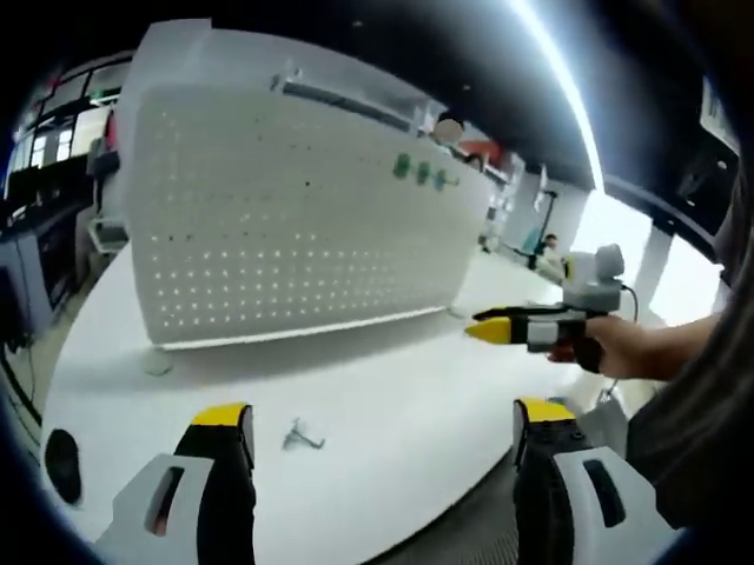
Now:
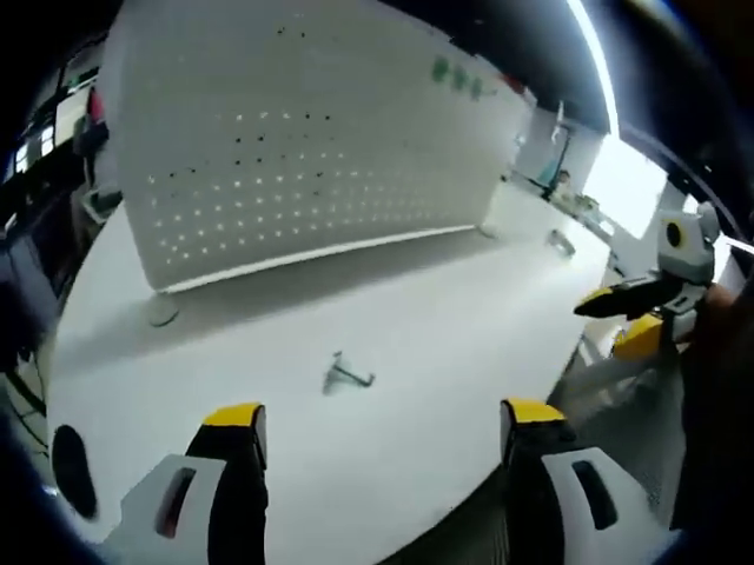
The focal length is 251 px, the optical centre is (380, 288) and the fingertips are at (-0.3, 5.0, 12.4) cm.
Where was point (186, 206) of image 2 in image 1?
[183, 266]
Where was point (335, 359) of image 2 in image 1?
[293, 424]
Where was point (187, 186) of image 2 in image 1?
[185, 249]
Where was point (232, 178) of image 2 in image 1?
[224, 249]
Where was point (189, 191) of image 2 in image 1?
[185, 253]
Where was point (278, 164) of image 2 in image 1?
[263, 242]
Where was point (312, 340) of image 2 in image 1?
[279, 407]
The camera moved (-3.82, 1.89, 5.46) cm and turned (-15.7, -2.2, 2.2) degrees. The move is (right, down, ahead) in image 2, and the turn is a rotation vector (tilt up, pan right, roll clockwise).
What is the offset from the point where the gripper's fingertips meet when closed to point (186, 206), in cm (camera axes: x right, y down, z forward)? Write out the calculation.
Same point in image 1: (183, 266)
Lens distortion: too large to triangulate
Depth ≈ 20.5 cm
Right of the camera ≈ -21.5 cm
Down from the camera ≈ -9.0 cm
Offset = (right, down, depth) - fingertips = (-21.5, -9.0, 20.5) - (-0.3, 5.0, 12.4) = (-21.2, -14.0, 8.1) cm
Would closing now pinch that exact spot? no
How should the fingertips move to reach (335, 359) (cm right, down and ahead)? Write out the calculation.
Same point in image 1: (293, 424)
Lens distortion: too large to triangulate
Depth ≈ 24.4 cm
Right of the camera ≈ -4.6 cm
Down from the camera ≈ 7.3 cm
Offset = (right, down, depth) - fingertips = (-4.6, 7.3, 24.4) - (-0.3, 5.0, 12.4) = (-4.3, 2.3, 12.0) cm
Would closing now pinch that exact spot? no
